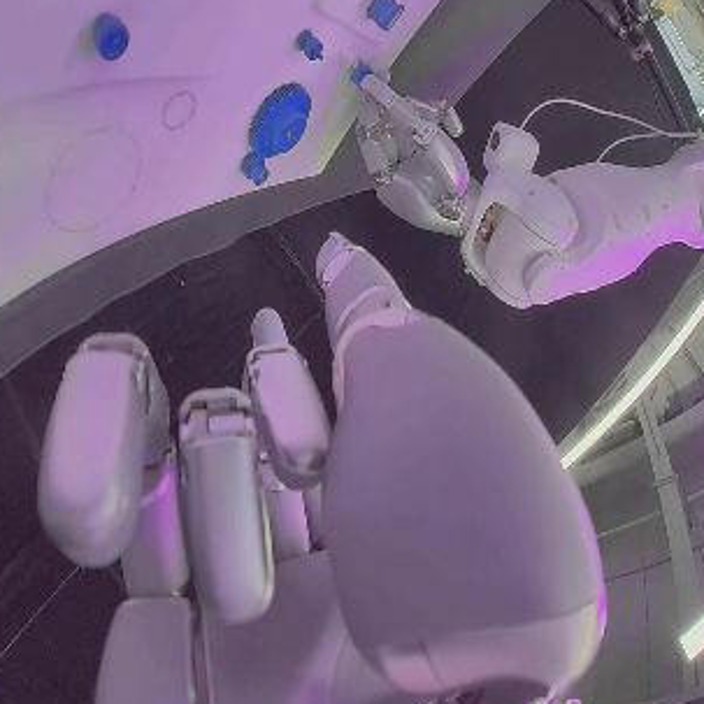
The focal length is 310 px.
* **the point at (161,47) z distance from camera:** 11.3 cm.
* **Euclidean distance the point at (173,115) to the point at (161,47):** 4.7 cm.
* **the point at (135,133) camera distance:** 14.3 cm.
